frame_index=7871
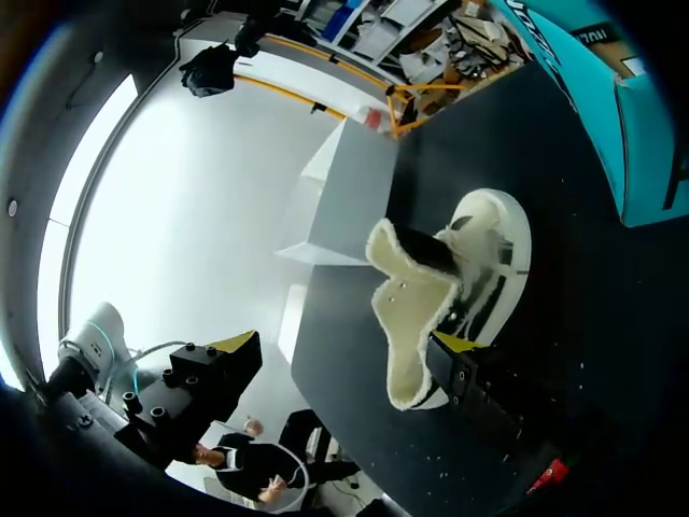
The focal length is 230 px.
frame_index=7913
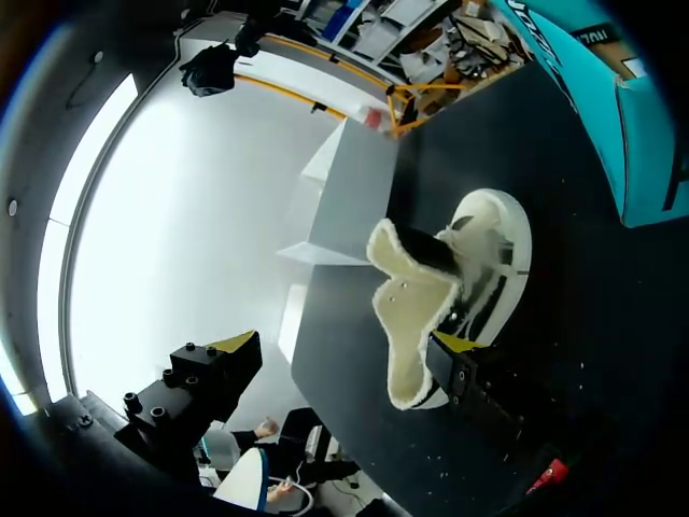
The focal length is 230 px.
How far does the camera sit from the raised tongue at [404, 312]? 224 mm
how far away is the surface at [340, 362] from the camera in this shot 440 mm
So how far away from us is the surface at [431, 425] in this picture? 206 mm
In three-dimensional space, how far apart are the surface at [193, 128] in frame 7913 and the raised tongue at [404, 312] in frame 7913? 1944 mm
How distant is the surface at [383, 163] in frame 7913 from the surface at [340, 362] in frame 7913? 433 mm
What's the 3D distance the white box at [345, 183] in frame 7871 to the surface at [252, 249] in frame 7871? 1240 mm
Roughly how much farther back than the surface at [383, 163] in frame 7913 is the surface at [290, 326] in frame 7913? 869 mm
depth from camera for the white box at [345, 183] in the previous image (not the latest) 416 mm
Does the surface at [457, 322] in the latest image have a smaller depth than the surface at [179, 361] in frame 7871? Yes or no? no
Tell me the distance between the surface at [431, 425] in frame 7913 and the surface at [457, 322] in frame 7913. 159 mm
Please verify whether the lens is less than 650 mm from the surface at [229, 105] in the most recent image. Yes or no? no
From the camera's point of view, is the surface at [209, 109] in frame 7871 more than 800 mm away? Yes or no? yes
